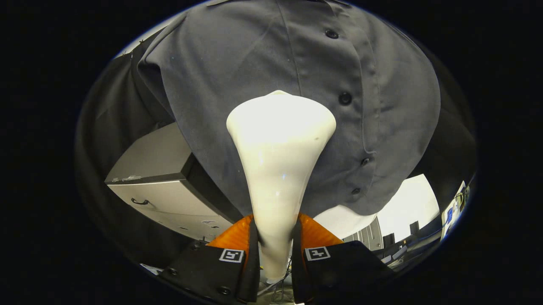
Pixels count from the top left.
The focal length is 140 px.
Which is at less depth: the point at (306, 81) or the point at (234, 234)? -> The point at (234, 234)
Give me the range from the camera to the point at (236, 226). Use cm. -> ~9 cm
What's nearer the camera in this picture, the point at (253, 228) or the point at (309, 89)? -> The point at (253, 228)
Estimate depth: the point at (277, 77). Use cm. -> ~11 cm
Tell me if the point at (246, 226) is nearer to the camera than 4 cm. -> No
